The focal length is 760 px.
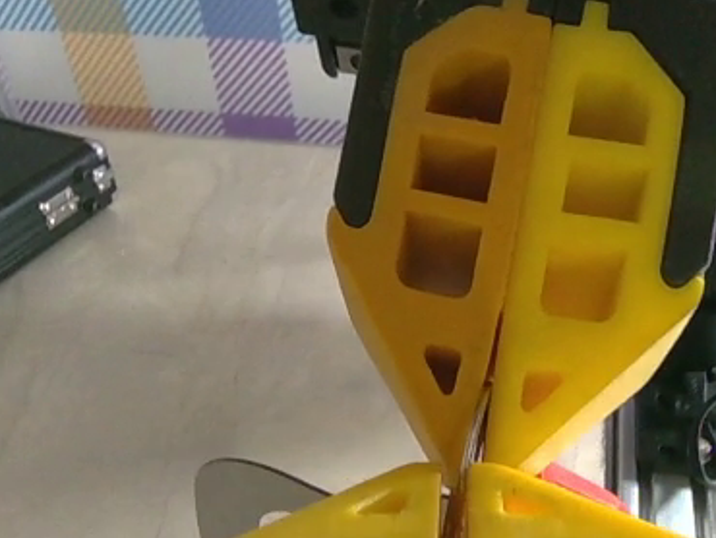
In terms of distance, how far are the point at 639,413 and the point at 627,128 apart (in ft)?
1.29

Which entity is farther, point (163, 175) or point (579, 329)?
point (163, 175)

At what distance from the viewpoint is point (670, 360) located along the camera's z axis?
0.45m

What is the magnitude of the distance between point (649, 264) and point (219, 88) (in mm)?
812

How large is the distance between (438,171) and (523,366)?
0.03 metres

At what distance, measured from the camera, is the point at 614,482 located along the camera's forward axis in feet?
1.43

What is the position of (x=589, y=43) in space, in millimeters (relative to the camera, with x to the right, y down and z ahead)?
(32, -31, 100)

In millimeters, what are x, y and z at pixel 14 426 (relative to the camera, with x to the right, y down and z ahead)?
(-217, 99, 517)

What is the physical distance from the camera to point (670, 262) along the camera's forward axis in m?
0.10

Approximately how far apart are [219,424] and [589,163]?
434 millimetres

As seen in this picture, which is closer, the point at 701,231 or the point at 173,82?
the point at 701,231

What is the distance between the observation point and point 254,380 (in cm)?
52.8

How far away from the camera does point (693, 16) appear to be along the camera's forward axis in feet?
0.32

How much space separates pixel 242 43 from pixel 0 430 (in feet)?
1.53

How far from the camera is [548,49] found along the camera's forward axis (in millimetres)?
101

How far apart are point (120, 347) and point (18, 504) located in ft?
0.42

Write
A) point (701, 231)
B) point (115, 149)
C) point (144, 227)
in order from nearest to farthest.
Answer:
point (701, 231), point (144, 227), point (115, 149)

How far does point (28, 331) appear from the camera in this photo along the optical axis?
0.59 metres

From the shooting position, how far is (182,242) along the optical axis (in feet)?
2.16

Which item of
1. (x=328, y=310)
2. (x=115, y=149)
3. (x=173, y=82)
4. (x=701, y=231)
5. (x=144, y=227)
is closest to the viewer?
(x=701, y=231)

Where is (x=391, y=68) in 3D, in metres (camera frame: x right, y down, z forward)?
(0.005, -0.028, 0.105)

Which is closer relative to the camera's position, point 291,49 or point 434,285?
point 434,285

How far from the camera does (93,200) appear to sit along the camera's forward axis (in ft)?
2.24
